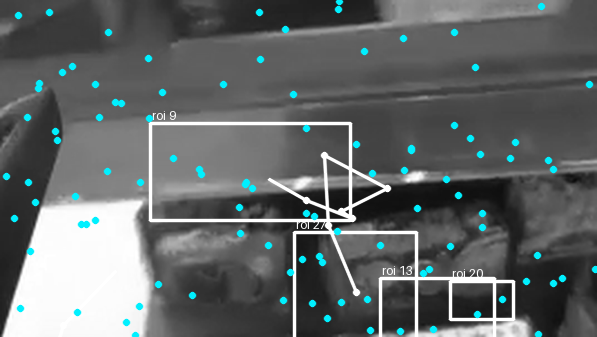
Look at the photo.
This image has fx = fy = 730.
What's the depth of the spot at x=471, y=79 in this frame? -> Its depth is about 10.9 inches.
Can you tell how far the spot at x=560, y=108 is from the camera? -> Depth: 10.9 inches.
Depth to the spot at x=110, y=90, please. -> Estimated at 11.5 inches.
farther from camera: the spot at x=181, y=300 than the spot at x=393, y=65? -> yes
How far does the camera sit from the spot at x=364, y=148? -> Roughly 11.3 inches from the viewpoint.
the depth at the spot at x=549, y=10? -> 11.3 inches.
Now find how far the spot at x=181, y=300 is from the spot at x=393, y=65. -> roughly 17.0 inches
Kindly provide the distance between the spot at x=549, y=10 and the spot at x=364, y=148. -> I get 3.5 inches.
